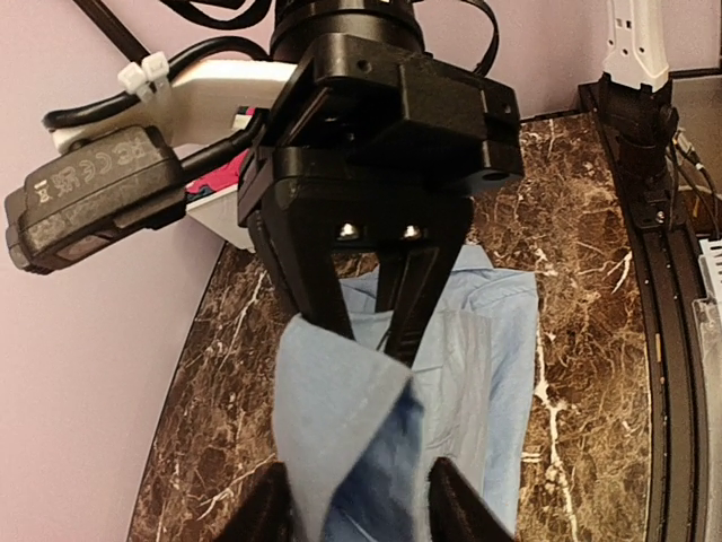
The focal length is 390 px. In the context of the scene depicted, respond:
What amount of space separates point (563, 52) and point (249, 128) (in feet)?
1.995

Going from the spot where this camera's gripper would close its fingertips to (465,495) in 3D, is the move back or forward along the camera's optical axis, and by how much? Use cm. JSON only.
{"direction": "back", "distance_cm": 2.1}

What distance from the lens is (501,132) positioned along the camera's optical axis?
0.323ft

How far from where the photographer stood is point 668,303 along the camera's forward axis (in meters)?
0.303

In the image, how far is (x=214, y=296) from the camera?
0.696 meters

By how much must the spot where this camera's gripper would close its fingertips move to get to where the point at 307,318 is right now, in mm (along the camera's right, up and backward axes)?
(-15, 41, -18)

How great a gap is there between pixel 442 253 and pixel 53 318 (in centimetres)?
61.7

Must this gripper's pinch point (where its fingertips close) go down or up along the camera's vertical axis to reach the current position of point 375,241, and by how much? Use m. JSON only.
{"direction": "up", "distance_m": 0.063}

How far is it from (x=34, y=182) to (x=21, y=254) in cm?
1.9

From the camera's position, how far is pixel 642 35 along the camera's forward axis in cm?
23.4

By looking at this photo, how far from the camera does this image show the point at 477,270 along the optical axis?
42.3 centimetres

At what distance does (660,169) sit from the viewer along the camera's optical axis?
346mm

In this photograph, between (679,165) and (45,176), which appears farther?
(679,165)

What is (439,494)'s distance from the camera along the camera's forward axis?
0.078 m

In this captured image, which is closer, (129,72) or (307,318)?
(129,72)

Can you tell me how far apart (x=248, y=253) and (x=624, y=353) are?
0.623 m

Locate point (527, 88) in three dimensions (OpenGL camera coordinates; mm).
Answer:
(303, 315, -567)

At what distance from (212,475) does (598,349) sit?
513 mm

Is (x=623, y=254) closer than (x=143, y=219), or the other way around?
(x=143, y=219)

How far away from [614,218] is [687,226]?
0.095 meters

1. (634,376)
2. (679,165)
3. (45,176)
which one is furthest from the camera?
(679,165)

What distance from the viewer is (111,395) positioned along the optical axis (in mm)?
547

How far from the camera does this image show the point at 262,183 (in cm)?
10.9

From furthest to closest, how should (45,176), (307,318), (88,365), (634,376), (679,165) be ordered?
(88,365), (679,165), (634,376), (307,318), (45,176)

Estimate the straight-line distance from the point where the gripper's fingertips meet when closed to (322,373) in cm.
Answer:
3.1

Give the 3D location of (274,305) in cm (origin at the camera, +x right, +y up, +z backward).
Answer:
(-12.0, -5.2, -59.8)

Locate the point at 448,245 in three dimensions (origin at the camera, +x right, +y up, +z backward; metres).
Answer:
(0.031, 0.009, -0.121)
